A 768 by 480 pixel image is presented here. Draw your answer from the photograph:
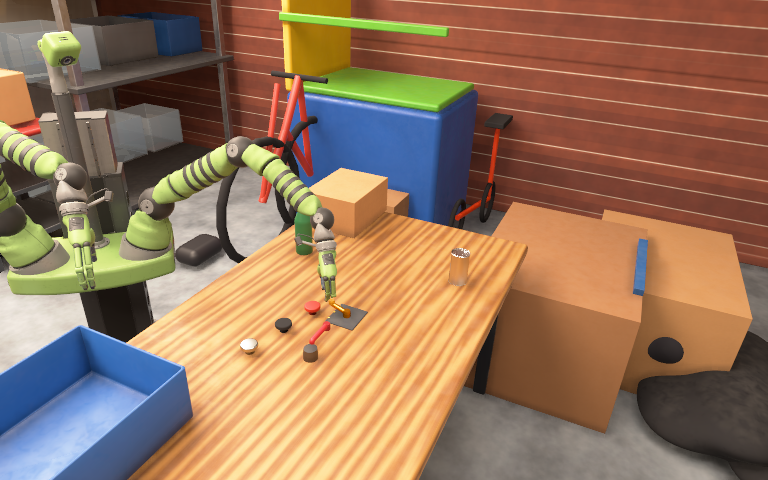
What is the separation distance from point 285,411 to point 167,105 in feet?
15.726

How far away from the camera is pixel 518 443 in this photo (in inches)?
90.18

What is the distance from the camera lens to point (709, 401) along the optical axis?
7.277ft

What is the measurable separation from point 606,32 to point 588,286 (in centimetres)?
206.0

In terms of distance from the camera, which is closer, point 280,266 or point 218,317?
point 218,317

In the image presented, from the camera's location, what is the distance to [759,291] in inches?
135.20

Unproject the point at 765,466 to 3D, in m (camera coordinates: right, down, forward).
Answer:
(1.456, 0.864, 2.064)

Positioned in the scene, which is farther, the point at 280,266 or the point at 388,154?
the point at 388,154

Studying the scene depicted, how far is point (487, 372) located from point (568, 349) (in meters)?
0.392

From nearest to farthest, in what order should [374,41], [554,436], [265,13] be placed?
[554,436], [374,41], [265,13]

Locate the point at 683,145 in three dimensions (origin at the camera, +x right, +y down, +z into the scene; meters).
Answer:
(1.993, -0.629, 3.600)

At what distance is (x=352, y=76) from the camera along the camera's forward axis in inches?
155.45

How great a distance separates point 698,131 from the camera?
352.9 cm

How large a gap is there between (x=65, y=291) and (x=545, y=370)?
1900mm

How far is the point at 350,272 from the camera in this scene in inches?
78.35

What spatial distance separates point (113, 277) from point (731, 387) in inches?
96.97

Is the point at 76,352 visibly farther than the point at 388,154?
No

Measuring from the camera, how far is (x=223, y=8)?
466.1 cm

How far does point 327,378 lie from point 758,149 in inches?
130.92

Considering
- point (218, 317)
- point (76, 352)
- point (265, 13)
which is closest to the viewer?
point (76, 352)

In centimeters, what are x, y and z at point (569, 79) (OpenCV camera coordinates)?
(127.9, -110.6, 372.8)

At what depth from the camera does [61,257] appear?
1882 millimetres

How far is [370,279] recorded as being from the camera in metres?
1.953
